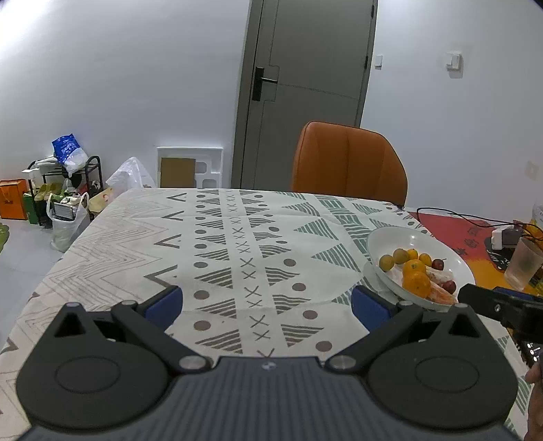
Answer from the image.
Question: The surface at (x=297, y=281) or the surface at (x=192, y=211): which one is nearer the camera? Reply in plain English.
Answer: The surface at (x=297, y=281) and the surface at (x=192, y=211) differ in depth, and the closer of them is the surface at (x=297, y=281).

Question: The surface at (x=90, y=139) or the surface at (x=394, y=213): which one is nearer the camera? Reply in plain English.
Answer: The surface at (x=90, y=139) and the surface at (x=394, y=213) differ in depth, and the closer of them is the surface at (x=394, y=213).

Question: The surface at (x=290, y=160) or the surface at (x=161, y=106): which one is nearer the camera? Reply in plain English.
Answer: The surface at (x=290, y=160) and the surface at (x=161, y=106) differ in depth, and the closer of them is the surface at (x=161, y=106).

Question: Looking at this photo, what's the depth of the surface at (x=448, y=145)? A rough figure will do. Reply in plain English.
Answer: From where the picture was taken, the surface at (x=448, y=145) is about 0.95 metres away.

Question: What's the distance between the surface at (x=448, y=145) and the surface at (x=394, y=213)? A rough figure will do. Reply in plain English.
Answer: The distance separating the surface at (x=448, y=145) and the surface at (x=394, y=213) is roughly 0.72 metres.

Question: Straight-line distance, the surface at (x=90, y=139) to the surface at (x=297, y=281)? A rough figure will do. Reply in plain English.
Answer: As the crow flies, the surface at (x=90, y=139) to the surface at (x=297, y=281) is 1.89 metres.

